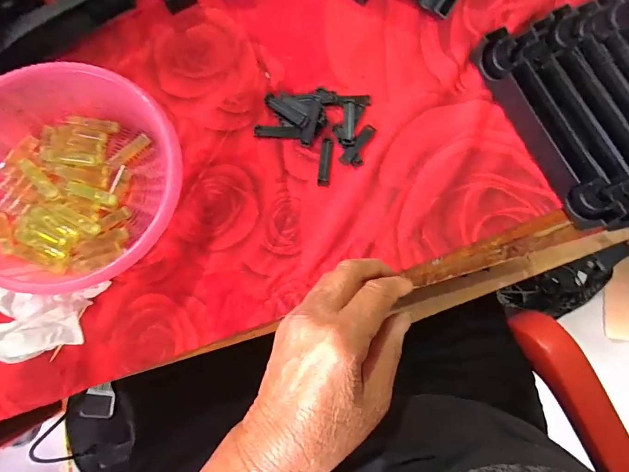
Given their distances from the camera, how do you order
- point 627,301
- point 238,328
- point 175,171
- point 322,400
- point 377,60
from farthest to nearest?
point 627,301 > point 377,60 > point 238,328 > point 175,171 > point 322,400

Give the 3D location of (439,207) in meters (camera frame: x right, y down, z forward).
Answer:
(0.113, -0.026, 0.327)

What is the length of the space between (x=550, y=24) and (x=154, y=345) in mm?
455

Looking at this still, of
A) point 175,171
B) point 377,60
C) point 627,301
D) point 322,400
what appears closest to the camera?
point 322,400

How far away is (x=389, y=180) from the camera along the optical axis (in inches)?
12.86

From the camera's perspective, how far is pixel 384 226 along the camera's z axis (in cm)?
32.1

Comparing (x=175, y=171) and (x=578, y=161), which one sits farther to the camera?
(x=578, y=161)

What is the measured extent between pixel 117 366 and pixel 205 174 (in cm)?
17.2

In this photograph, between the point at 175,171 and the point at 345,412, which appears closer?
the point at 345,412

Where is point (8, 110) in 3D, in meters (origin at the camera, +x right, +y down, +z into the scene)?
(-0.245, -0.100, 0.288)

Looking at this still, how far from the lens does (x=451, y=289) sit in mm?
334

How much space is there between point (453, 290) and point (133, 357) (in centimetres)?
28.1

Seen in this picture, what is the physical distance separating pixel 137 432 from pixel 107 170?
0.874ft

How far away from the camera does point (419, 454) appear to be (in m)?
0.23

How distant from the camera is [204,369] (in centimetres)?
42.6

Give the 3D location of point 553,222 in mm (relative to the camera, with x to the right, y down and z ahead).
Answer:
(223, -12, 336)

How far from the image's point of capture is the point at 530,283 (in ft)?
2.17

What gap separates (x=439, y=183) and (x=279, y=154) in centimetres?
14.8

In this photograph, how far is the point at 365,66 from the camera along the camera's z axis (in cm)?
34.4

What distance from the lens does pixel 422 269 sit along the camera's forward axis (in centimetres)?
32.0

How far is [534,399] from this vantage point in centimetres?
37.3

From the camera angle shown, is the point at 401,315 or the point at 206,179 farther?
the point at 206,179

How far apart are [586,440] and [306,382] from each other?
29.3 centimetres
